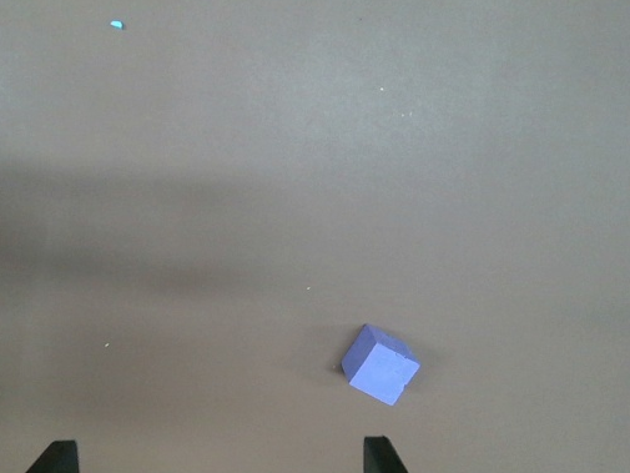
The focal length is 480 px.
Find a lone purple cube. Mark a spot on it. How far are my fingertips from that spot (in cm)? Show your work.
Where the fingertips would meet: pixel (223, 443), depth ≈ 16.4 cm
Lone purple cube: pixel (379, 366), depth ≈ 53.6 cm
Forward = object depth - fingertip depth = 53.6 - 16.4 = 37.2 cm
Right of the fingertips ≈ 15.0 cm
Down from the fingertips ≈ 5.0 cm
Total distance = √(forward² + right² + down²) = √(37.2² + 15.0² + 5.0²) = 40.4 cm
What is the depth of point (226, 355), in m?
0.598
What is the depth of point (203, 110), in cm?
52.3
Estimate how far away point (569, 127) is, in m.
0.517
